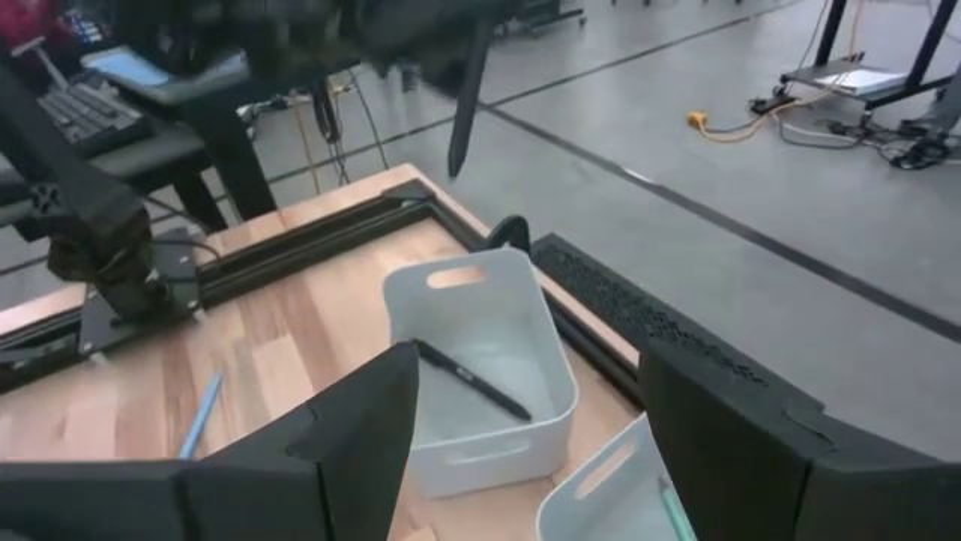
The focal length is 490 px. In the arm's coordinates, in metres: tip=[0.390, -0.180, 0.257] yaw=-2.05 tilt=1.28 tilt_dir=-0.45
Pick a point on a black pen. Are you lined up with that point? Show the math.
Black pen: pixel (431, 353)
Going straight down, the gripper lands: below the picture
Gap right in the picture: about -0.079 m
Gap up in the picture: about 0.242 m
Picture right, in the arm's axes = (cos(yaw), sin(yaw)) = (cos(-2.05), sin(-2.05)) = (-0.461, -0.887)
Picture up, in the arm's axes = (-sin(yaw), cos(yaw)) = (0.887, -0.461)
Move = gap right * picture right + gap up * picture up = -0.079 * (-0.461, -0.887) + 0.242 * (0.887, -0.461) = (0.251, -0.041) m
Target = tip + move = (0.390, -0.180) + (0.251, -0.041) = (0.641, -0.221) m
Distance to move = sqrt(0.251^2 + (-0.041)^2) = 0.254 m
Lined up (within 0.02 m)? 0.254 >= 0.02, so no
